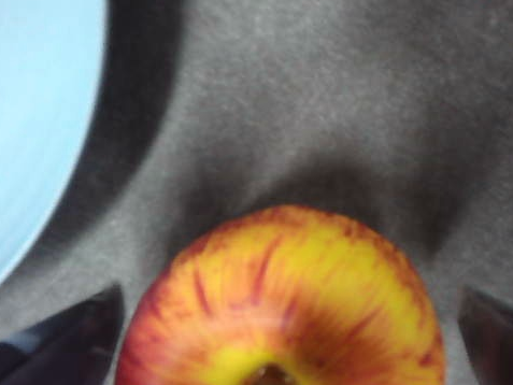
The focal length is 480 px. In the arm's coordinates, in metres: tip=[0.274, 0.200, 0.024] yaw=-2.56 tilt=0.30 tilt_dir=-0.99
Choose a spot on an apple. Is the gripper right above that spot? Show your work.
Apple: pixel (290, 318)
Where the gripper would land: (293, 298)
Gap right in the picture ≈ -0.001 m
Gap up in the picture ≈ 0.009 m (measured parallel to the ground, though from here the point appears below the landing spot)
Picture right, in the arm's axes = (cos(yaw), sin(yaw)) = (cos(-2.56), sin(-2.56)) = (-0.836, -0.549)
Picture up, in the arm's axes = (-sin(yaw), cos(yaw)) = (0.549, -0.836)
Move = gap right × picture right + gap up × picture up = -0.001 × (-0.836, -0.549) + 0.009 × (0.549, -0.836) = (0.006, -0.007) m
Goal = tip + move = (0.274, 0.200) + (0.006, -0.007) = (0.280, 0.193) m
Distance to move = √(0.006² + (-0.007)²) = 0.009 m
Lined up (within 0.02 m)? 0.009 < 0.02, so yes
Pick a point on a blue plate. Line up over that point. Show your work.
Blue plate: pixel (23, 8)
Where the gripper would land: (293, 298)
Gap right in the picture ≈ -0.074 m
Gap up in the picture ≈ 0.077 m
Picture right, in the arm's axes = (cos(yaw), sin(yaw)) = (cos(-2.56), sin(-2.56)) = (-0.836, -0.549)
Picture up, in the arm's axes = (-sin(yaw), cos(yaw)) = (0.549, -0.836)
Move = gap right × picture right + gap up × picture up = -0.074 × (-0.836, -0.549) + 0.077 × (0.549, -0.836) = (0.104, -0.024) m
Goal = tip + move = (0.274, 0.200) + (0.104, -0.024) = (0.378, 0.176) m
Distance to move = √(0.104² + (-0.024)²) = 0.107 m
Already lined up (within 0.02 m)? 0.107 ≥ 0.02, so no
